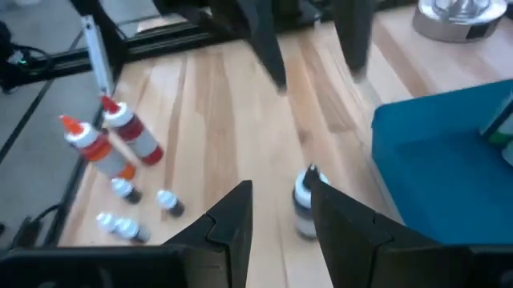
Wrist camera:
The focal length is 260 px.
With the orange bottle at (88, 140) held fixed, is a leftward move what the gripper needs to line up with it? Yes or no? yes
Which should be considered farther from the gripper's fingertips, the red squeeze bottle at (123, 121) or the small bottle at (170, 203)? red squeeze bottle
Say the robot moves its gripper 100 mm forward in the direction it's pointing. Would the fingertips end up past where they'd be level with the orange bottle at (88, 140)? Yes or no? no
